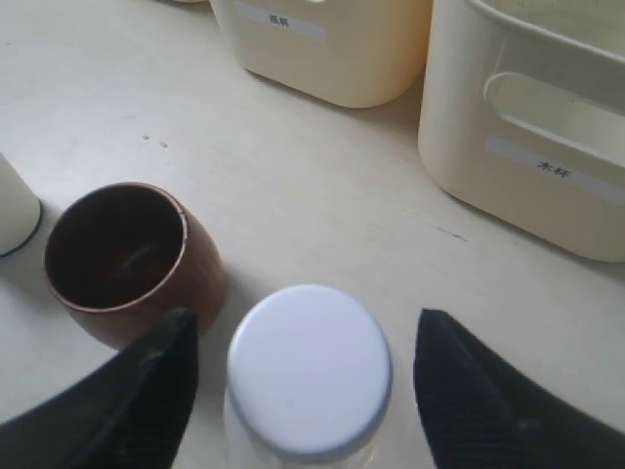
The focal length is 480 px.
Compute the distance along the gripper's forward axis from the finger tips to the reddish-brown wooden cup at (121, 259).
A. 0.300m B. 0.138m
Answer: B
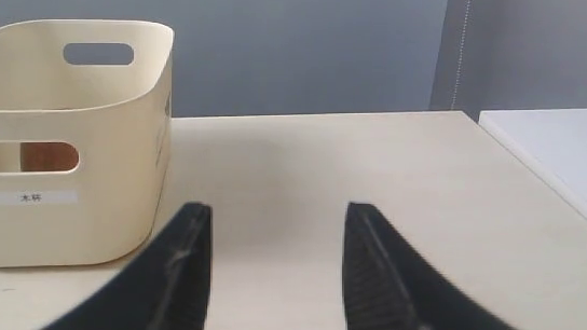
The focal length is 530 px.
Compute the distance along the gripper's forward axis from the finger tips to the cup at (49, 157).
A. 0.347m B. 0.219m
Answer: A
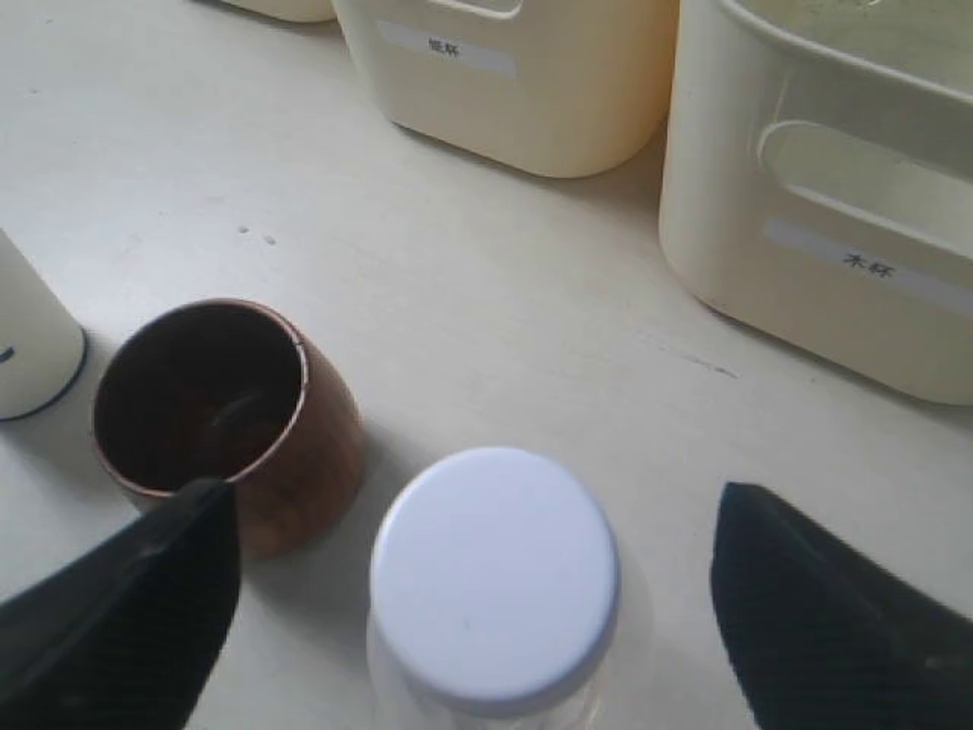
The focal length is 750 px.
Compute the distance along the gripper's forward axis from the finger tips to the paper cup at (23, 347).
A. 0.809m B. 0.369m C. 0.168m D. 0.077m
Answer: C
